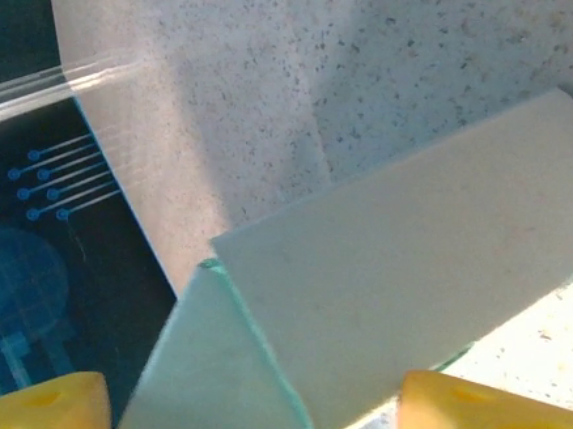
After going 1 centimetre forward, am I still short of the box near (440, 258)? Return a boolean.
Answer: True
what sideways move puts the gripper in line with the box near (440, 258)? [centimetres]
Answer: Right by 3.9 centimetres.
How should the TCP move vertically in its camera image, up or down, to point straight at the box near (440, 258)?
Answer: Up.
